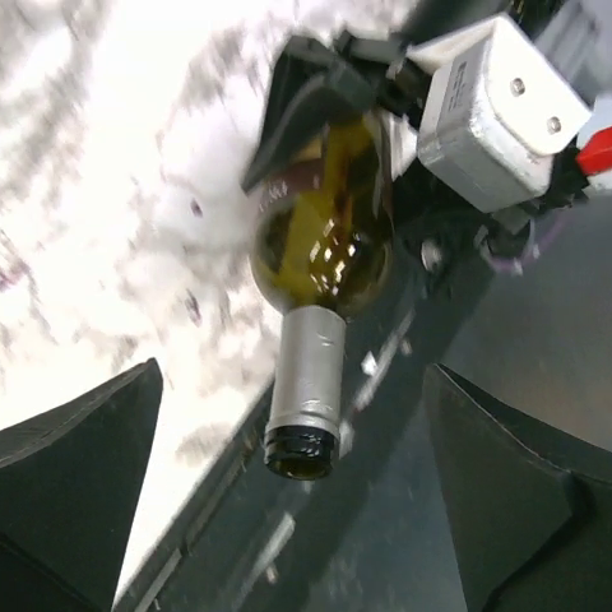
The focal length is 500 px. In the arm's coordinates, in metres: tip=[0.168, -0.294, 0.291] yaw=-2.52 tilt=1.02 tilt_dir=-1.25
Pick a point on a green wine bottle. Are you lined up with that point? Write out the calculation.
Green wine bottle: at (323, 245)
Where the gripper would land if lowered straight down: (158, 359)
Error right in the picture ≈ 0.042 m
Error up in the picture ≈ 0.055 m
Picture right, in the arm's axes = (cos(yaw), sin(yaw)) = (cos(-2.52), sin(-2.52)) = (-0.813, -0.582)
Picture up, in the arm's axes = (-sin(yaw), cos(yaw)) = (0.582, -0.813)
Move = error right · picture right + error up · picture up = 0.042 · (-0.813, -0.582) + 0.055 · (0.582, -0.813) = (-0.002, -0.069) m
Goal = tip + move = (0.168, -0.294) + (-0.002, -0.069) = (0.166, -0.363) m
Distance to move = √((-0.002)² + (-0.069)²) = 0.069 m
Lined up (within 0.02 m)? 0.069 ≥ 0.02, so no
